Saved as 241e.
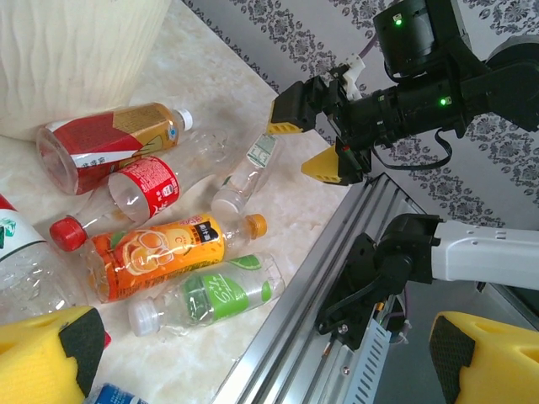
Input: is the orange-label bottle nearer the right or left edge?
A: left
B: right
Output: A
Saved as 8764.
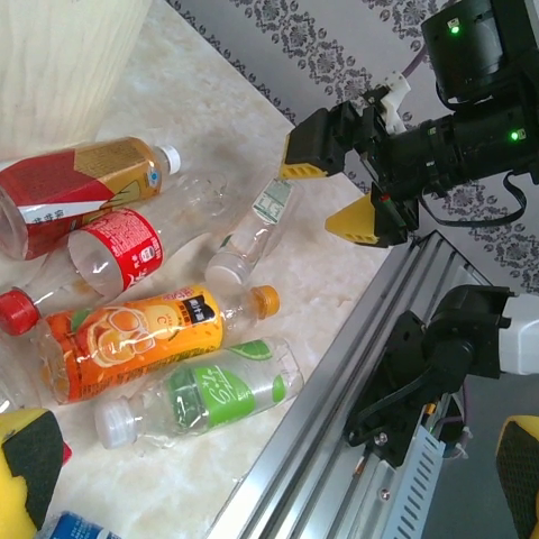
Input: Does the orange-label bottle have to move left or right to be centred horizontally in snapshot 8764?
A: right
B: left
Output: A
